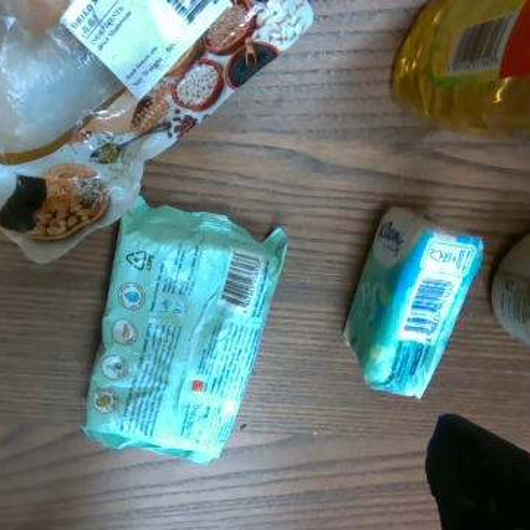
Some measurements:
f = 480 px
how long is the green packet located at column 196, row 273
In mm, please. About 122 mm.
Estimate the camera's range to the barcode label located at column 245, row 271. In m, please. It's roughly 0.218 m from the lens.
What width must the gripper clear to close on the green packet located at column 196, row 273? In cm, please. roughly 7.4 cm
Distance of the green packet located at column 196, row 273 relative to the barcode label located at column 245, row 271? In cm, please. Estimated: 2.2 cm.
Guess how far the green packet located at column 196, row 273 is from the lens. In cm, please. It's 21.7 cm away.
